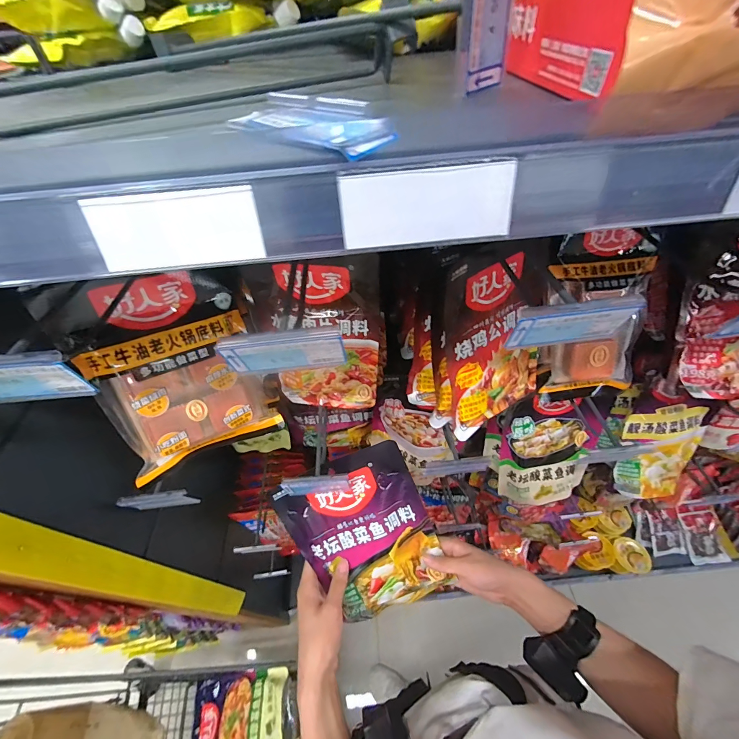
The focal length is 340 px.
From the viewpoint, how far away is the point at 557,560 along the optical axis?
1226mm

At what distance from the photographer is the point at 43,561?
0.392 metres

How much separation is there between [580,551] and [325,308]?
1.356 meters

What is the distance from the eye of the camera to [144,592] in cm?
53.9

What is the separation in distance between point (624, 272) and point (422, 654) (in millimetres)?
1530

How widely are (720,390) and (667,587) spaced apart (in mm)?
1283

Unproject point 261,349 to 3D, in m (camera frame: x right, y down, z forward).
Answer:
(-0.073, -0.014, 0.229)

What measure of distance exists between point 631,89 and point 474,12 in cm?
11.1

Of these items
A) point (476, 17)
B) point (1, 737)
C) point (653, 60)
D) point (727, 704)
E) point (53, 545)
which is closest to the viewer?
point (653, 60)

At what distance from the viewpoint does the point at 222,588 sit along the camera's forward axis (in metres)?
0.785

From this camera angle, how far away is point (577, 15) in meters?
0.196

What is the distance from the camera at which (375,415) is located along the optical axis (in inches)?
25.38

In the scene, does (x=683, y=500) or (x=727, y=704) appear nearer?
(x=727, y=704)

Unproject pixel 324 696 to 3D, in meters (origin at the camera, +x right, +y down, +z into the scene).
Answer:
(-0.051, 0.365, 0.375)

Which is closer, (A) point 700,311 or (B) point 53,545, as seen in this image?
(B) point 53,545

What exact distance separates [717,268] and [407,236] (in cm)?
49.9

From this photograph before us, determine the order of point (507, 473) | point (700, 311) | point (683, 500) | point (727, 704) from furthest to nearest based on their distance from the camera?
1. point (683, 500)
2. point (507, 473)
3. point (700, 311)
4. point (727, 704)

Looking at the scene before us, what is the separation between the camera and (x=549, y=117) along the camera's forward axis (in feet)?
0.624

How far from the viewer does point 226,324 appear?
1.435 ft

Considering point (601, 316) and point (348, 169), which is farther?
point (601, 316)

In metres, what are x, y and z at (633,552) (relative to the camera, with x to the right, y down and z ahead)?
(0.947, 0.657, 1.207)

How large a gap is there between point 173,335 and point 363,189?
1.094 feet

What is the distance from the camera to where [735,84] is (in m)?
0.153
